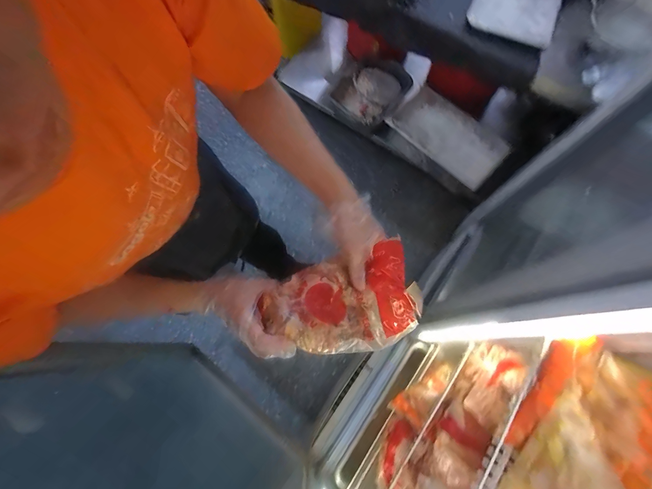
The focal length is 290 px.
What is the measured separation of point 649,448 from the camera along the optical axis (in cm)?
32.1

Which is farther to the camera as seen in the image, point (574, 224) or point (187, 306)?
point (574, 224)

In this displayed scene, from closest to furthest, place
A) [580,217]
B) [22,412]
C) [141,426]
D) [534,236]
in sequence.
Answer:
[22,412], [141,426], [580,217], [534,236]

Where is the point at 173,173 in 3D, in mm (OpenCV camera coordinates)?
(-177, -82, 341)

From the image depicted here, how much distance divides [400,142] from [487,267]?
2.360ft

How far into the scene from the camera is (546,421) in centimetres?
34.3

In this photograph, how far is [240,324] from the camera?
1.405 ft

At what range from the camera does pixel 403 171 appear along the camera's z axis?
5.033 ft

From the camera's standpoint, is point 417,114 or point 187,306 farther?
point 417,114

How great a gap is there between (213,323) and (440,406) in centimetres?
116.8

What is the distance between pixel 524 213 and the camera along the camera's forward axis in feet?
3.86

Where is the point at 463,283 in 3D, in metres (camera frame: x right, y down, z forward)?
(0.603, 0.172, 1.293)

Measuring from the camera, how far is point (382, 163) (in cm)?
157.7

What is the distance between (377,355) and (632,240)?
0.90 metres

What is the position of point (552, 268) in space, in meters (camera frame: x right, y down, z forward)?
(0.847, 0.092, 1.098)

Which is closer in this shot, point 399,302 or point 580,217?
point 399,302

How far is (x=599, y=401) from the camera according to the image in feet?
1.17

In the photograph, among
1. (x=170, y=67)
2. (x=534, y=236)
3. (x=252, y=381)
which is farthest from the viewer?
(x=252, y=381)

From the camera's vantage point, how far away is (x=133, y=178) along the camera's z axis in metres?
0.28

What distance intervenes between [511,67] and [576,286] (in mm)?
776

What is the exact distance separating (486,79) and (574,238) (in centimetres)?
63.9

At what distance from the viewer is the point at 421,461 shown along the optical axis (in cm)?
53.8

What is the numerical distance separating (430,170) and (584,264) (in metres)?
0.72
